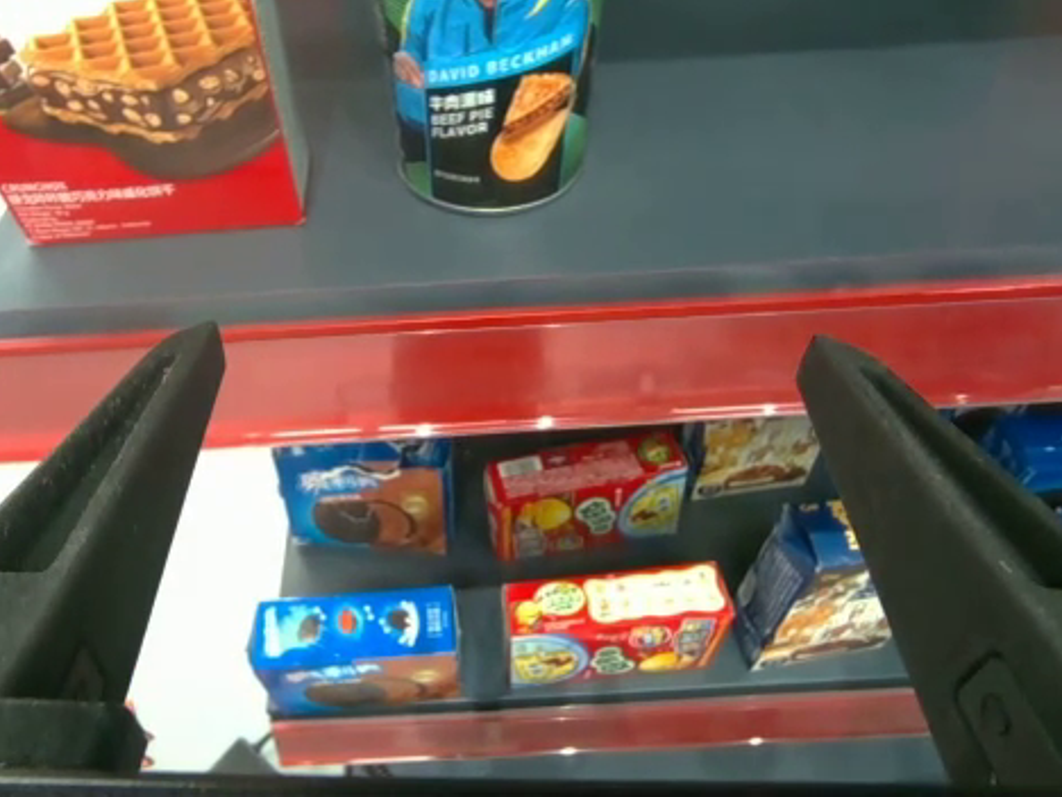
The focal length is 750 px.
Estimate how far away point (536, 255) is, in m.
0.234
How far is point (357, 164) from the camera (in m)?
0.267
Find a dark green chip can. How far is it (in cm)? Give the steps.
Position in the image: (493, 94)
Opposite edges: (395, 96), (588, 96)
Span in pixels = 588 − 395 = 193 px
True span ≈ 5.9 cm
Distance = focal length × true span / span in pixels = 750 × 5.9 / 193 = 22.9 cm
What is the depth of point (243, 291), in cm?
22.9
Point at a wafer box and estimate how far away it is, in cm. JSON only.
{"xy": [125, 94], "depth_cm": 20.7}
